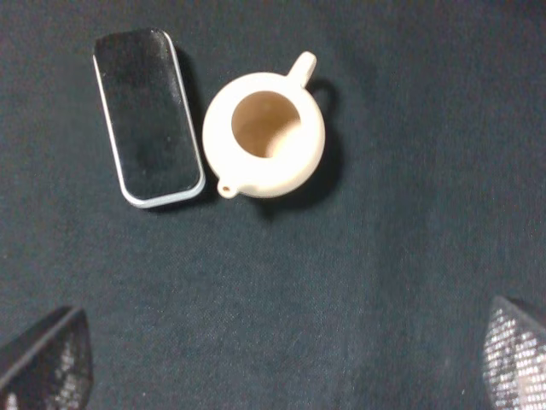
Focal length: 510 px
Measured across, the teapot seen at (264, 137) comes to 8.5 centimetres.
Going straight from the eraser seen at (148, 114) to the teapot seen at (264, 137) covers 8.7 centimetres.
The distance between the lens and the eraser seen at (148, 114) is 37.3 centimetres.
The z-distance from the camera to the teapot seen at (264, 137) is 39.5 centimetres.
